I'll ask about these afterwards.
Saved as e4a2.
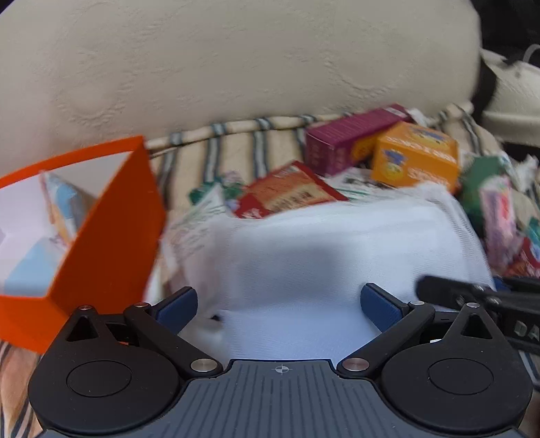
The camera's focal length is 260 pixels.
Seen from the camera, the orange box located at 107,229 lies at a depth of 0.136m.
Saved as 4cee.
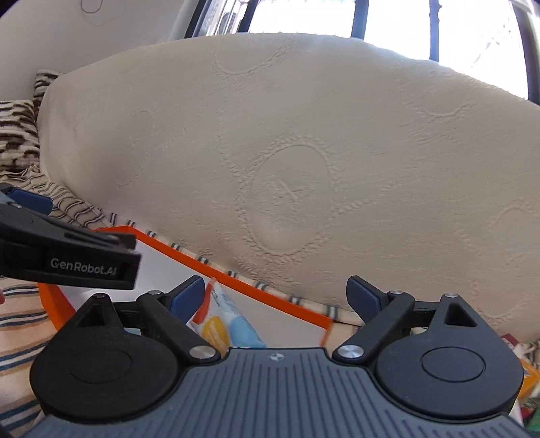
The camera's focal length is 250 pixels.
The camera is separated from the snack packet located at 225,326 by 0.221m.
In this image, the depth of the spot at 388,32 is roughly 0.730m.
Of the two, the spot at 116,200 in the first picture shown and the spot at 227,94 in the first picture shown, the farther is the spot at 227,94 in the first picture shown.
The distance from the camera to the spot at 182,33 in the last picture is 0.970m.
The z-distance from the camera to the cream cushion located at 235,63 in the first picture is 0.279m.
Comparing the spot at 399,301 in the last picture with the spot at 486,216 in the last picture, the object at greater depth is the spot at 486,216 in the last picture.
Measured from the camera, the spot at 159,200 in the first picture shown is 0.236m away.
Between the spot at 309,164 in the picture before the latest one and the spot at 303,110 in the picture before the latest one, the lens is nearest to the spot at 309,164 in the picture before the latest one.
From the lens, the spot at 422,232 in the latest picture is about 0.312m away.
